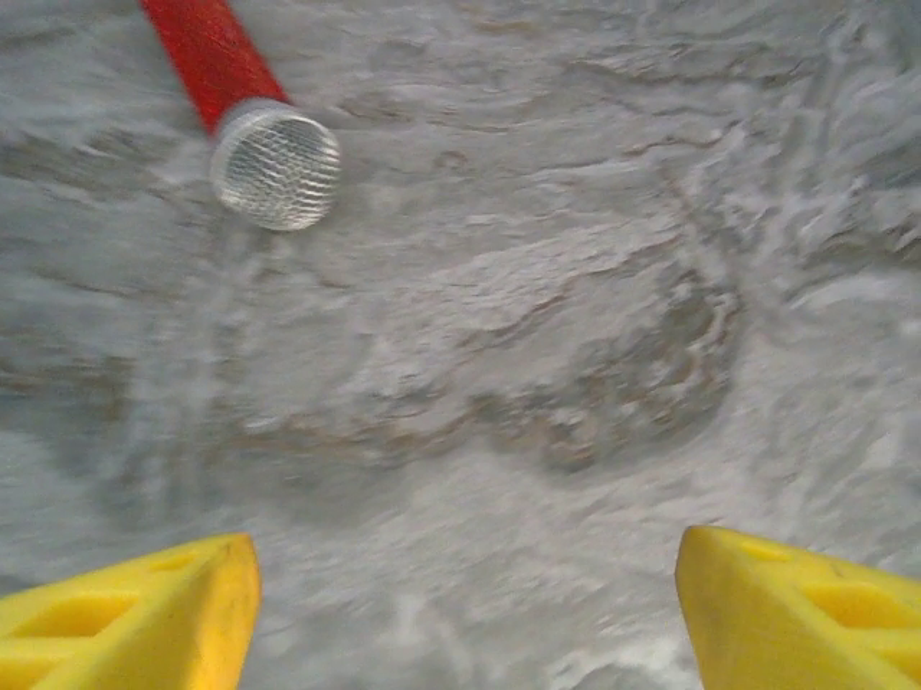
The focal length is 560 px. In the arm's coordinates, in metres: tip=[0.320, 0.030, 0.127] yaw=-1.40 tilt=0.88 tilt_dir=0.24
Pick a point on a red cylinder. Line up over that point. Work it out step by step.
Red cylinder: pixel (216, 65)
Where the gripper would land: (498, 582)
Error right in the image ≈ -0.110 m
Error up in the image ≈ 0.206 m
Image right, in the arm's axes = (cos(yaw), sin(yaw)) = (cos(-1.40), sin(-1.40)) = (0.170, -0.985)
Image up, in the arm's axes = (-sin(yaw), cos(yaw)) = (0.985, 0.170)
Move = error right × image right + error up × image up = -0.110 × (0.170, -0.985) + 0.206 × (0.985, 0.170) = (0.184, 0.143) m
New position = tip + move = (0.320, 0.030) + (0.184, 0.143) = (0.504, 0.173) m
Distance to move = √(0.184² + 0.143²) = 0.233 m
Lined up already (within 0.02 m)? 0.233 ≥ 0.02, so no
